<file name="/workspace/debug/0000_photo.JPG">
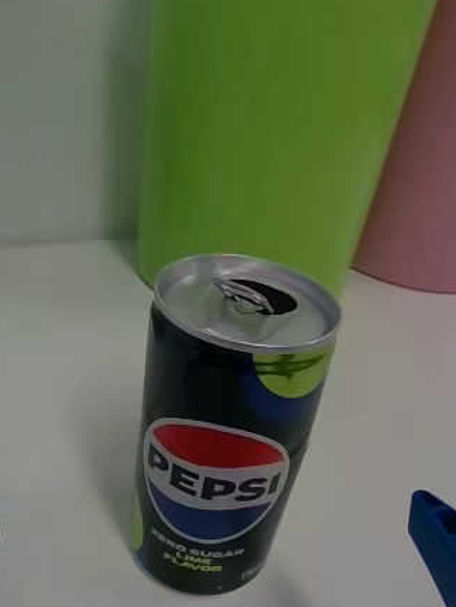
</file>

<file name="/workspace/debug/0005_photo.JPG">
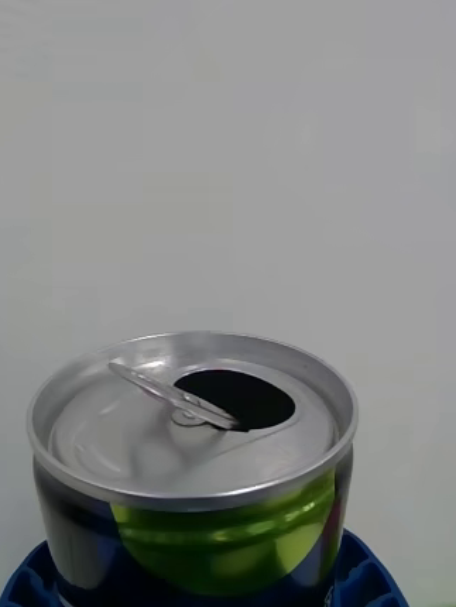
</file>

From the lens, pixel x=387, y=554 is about 11.9 inches away.
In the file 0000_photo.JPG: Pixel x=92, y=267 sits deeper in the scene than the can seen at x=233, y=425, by 9.7 inches.
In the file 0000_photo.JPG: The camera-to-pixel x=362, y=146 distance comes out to 12.5 inches.
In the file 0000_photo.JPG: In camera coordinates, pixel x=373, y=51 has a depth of 11.4 inches.
